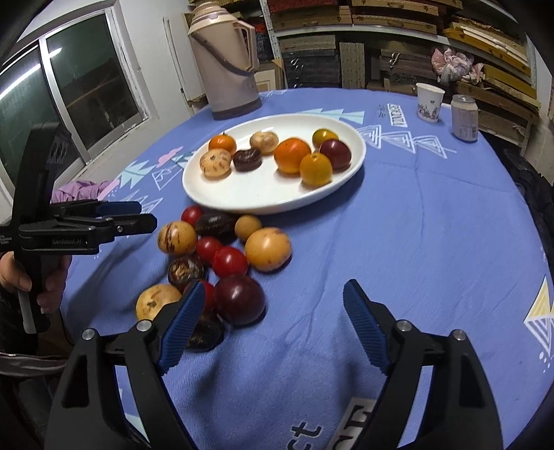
1. How far from the camera would you say the spot at column 213, row 165 is, in centimeters?
27.7
2. Does the spot at column 448, row 196 lie beyond 30 centimetres of the camera?
no
3. How far away does the spot at column 92, row 227 sit from the point where this was shot, in centimeters?
11.1
4. The spot at column 131, row 202 or the spot at column 325, row 324: which one is nearer the camera?
spot at column 325, row 324
